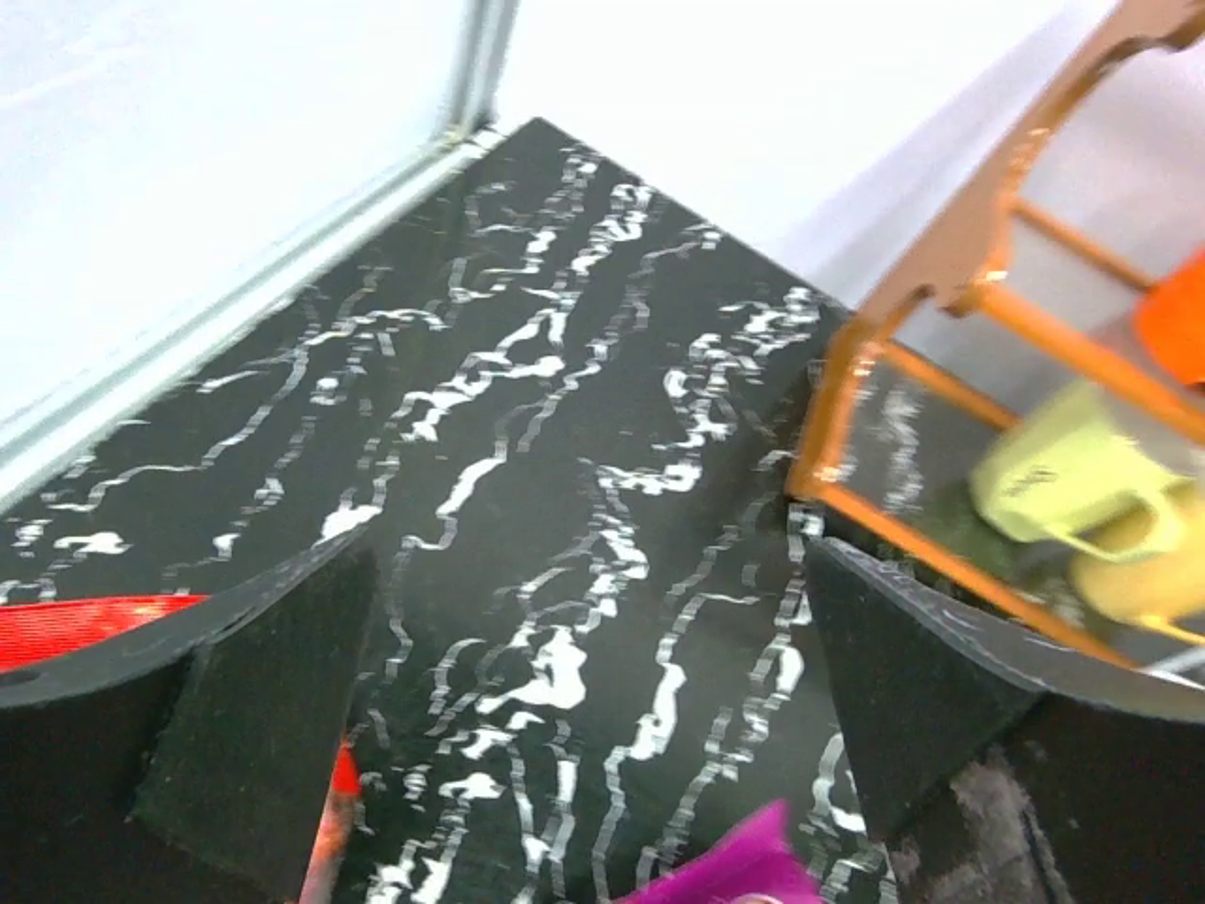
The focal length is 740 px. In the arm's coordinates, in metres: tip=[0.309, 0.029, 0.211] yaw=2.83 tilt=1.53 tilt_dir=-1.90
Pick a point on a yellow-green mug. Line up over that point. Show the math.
Yellow-green mug: at (1064, 500)
Going straight down, the gripper lands at: (430, 787)
Offset right in the picture ≈ 0.346 m
Offset up in the picture ≈ 0.175 m
Picture right, in the arm's axes = (cos(yaw), sin(yaw)) = (cos(2.83), sin(2.83)) = (-0.952, 0.307)
Picture up, in the arm's axes = (-sin(yaw), cos(yaw)) = (-0.307, -0.952)
Move = offset right × picture right + offset up × picture up = 0.346 × (-0.952, 0.307) + 0.175 × (-0.307, -0.952) = (-0.383, -0.060) m
Target = tip + move = (0.309, 0.029) + (-0.383, -0.060) = (-0.074, -0.031) m
Length of the move = √((-0.383)² + (-0.060)²) = 0.388 m
Already lined up (within 0.02 m)? 0.388 ≥ 0.02, so no
